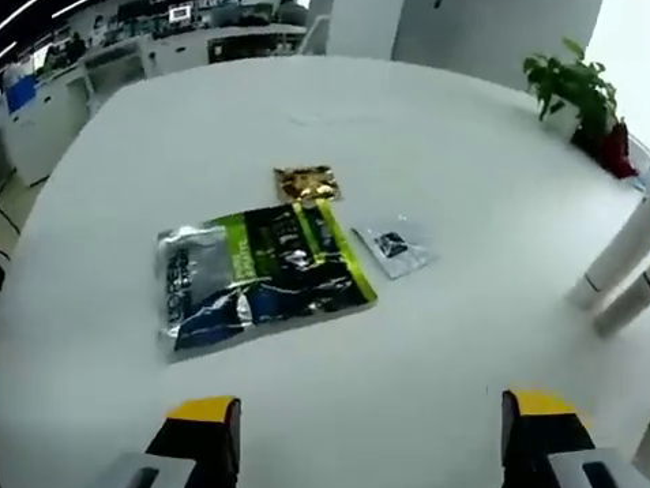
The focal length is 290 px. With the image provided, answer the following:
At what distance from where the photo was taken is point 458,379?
163 millimetres

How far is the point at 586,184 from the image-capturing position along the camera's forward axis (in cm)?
43.6

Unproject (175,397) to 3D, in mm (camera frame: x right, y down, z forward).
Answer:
(-97, 92, 144)

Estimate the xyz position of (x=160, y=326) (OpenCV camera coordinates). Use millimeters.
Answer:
(-120, 55, 176)

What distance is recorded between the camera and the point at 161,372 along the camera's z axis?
154 mm

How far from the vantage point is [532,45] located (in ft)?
5.107

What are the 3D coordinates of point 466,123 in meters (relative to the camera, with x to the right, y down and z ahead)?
(0.286, -0.259, 0.513)

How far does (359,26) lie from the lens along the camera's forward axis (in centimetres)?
217.9

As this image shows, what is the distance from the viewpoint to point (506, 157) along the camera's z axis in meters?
0.424

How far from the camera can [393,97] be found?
0.555 meters

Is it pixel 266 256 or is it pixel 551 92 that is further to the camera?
pixel 551 92

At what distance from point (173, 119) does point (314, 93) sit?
274 mm

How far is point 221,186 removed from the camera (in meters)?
0.289

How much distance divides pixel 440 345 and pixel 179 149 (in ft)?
1.255

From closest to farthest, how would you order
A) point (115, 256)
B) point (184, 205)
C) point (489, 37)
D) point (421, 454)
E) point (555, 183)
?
point (421, 454), point (115, 256), point (184, 205), point (555, 183), point (489, 37)

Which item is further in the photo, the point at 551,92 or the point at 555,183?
the point at 551,92

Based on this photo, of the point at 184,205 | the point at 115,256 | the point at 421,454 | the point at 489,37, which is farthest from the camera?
the point at 489,37

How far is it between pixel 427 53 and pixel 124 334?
356.3 cm

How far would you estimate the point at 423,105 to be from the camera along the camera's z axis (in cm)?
54.7

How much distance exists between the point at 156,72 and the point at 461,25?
2807 millimetres

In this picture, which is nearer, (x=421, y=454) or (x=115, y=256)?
(x=421, y=454)

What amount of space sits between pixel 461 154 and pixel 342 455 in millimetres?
420

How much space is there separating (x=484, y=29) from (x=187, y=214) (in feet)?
10.147
